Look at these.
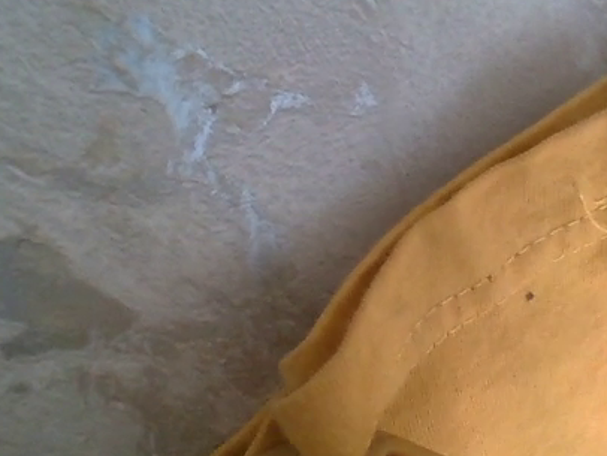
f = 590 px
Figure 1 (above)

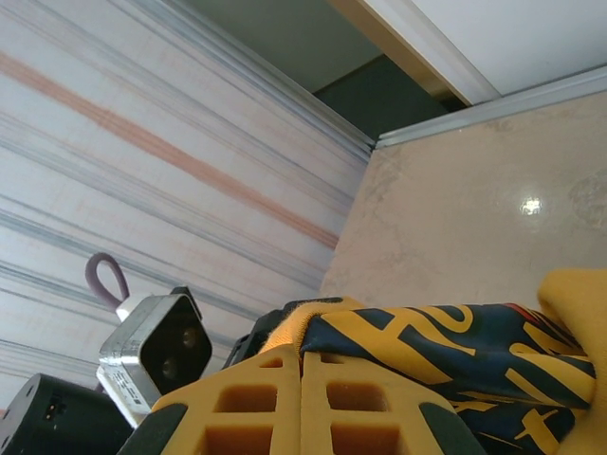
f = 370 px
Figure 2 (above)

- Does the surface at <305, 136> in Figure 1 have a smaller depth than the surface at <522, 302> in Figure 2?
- yes
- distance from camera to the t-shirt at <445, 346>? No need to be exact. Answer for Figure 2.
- roughly 3 inches
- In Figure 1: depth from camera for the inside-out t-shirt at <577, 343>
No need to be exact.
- roughly 4 inches
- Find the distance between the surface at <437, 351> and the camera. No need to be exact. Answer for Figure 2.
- roughly 3 inches
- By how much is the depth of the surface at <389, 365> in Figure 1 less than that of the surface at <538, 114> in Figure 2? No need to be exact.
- 18 inches
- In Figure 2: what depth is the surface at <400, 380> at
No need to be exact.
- roughly 3 inches
